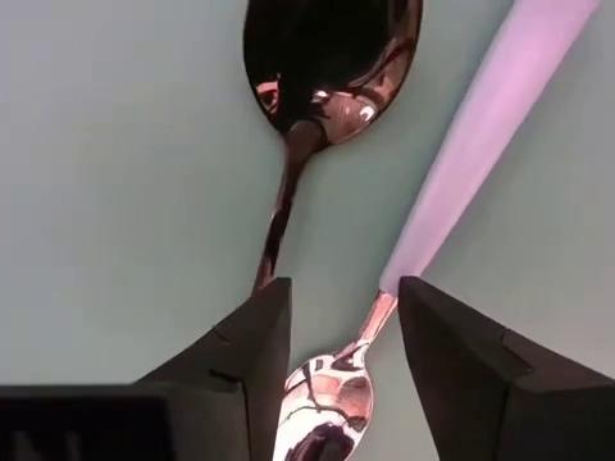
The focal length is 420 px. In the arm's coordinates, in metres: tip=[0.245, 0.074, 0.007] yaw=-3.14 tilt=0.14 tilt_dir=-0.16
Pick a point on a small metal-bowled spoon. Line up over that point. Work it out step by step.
Small metal-bowled spoon: pixel (327, 46)
Going straight down, the gripper lands at: (357, 281)
Gap right in the picture ≈ -0.010 m
Gap up in the picture ≈ 0.062 m
Picture right, in the arm's axes = (cos(yaw), sin(yaw)) = (cos(-3.14), sin(-3.14)) = (-1.000, -0.002)
Picture up, in the arm's axes = (-sin(yaw), cos(yaw)) = (0.002, -1.000)
Move = gap right * picture right + gap up * picture up = -0.010 * (-1.000, -0.002) + 0.062 * (0.002, -1.000) = (0.010, -0.062) m
Target = tip + move = (0.245, 0.074) + (0.010, -0.062) = (0.255, 0.012) m
Length of the move = sqrt(0.010^2 + (-0.062)^2) = 0.063 m
Lined up to begin with (within 0.02 m)? 0.063 >= 0.02, so no
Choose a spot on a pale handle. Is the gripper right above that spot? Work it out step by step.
Pale handle: pixel (541, 27)
Going straight down, the gripper lands at: (357, 281)
Gap right in the picture ≈ 0.037 m
Gap up in the picture ≈ 0.065 m
Picture right, in the arm's axes = (cos(yaw), sin(yaw)) = (cos(-3.14), sin(-3.14)) = (-1.000, -0.002)
Picture up, in the arm's axes = (-sin(yaw), cos(yaw)) = (0.002, -1.000)
Move = gap right * picture right + gap up * picture up = 0.037 * (-1.000, -0.002) + 0.065 * (0.002, -1.000) = (-0.037, -0.065) m
Target = tip + move = (0.245, 0.074) + (-0.037, -0.065) = (0.208, 0.009) m
Length of the move = sqrt((-0.037)^2 + (-0.065)^2) = 0.075 m
Lined up (within 0.02 m)? 0.075 >= 0.02, so no
